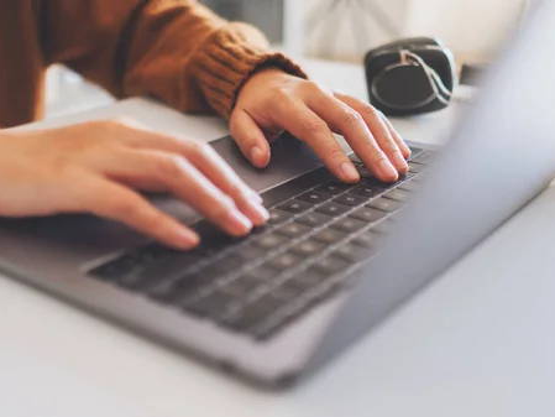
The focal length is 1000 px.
width of the ribbed knit cuff @ (x=234, y=66) ... 8.3 centimeters.
